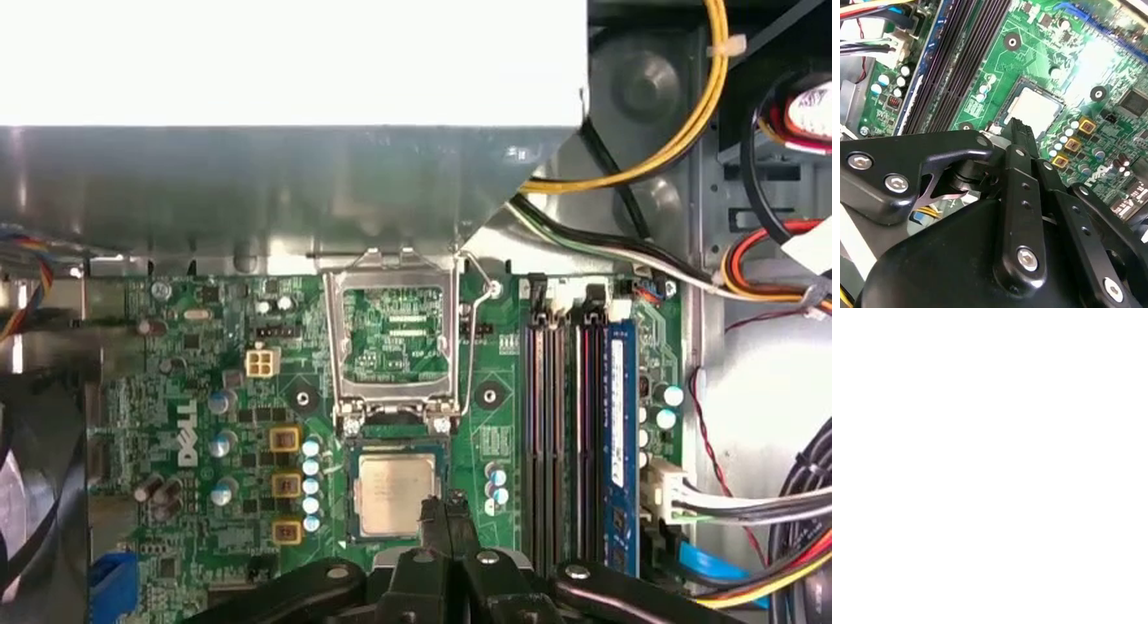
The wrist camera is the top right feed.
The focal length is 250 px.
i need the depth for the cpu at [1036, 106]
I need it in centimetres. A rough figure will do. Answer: About 19 centimetres.
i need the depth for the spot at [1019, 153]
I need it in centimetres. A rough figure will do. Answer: About 12 centimetres.
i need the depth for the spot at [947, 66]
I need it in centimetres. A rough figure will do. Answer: About 18 centimetres.
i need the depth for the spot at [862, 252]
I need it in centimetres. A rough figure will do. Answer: About 6 centimetres.
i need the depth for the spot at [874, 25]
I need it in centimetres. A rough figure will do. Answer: About 18 centimetres.
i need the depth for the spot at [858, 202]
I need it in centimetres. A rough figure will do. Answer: About 7 centimetres.
